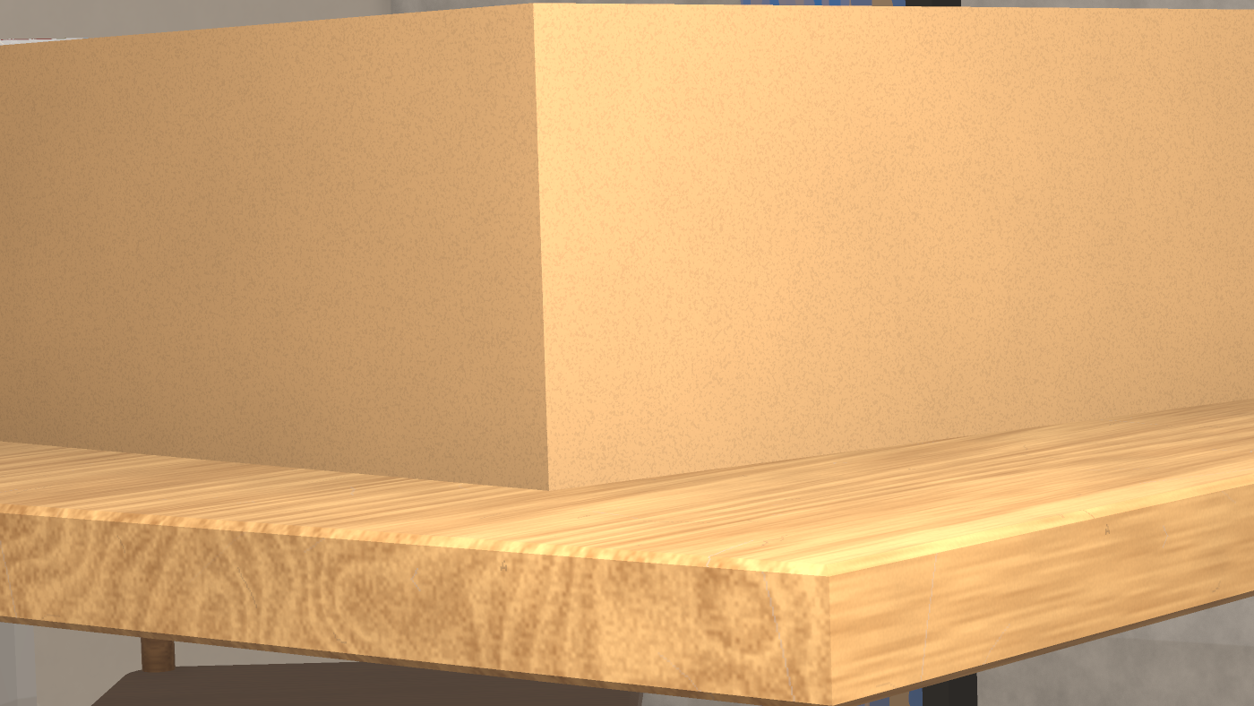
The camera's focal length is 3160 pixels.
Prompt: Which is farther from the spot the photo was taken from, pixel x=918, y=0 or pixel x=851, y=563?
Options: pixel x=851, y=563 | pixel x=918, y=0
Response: pixel x=918, y=0

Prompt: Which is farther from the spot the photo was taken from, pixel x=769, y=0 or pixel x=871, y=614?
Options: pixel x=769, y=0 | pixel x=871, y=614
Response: pixel x=769, y=0

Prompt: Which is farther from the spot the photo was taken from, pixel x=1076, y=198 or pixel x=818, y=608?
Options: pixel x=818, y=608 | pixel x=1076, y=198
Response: pixel x=1076, y=198

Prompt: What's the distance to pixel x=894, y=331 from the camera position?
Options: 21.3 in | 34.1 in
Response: 34.1 in

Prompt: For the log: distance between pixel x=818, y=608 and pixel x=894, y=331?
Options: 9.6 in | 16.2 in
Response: 9.6 in

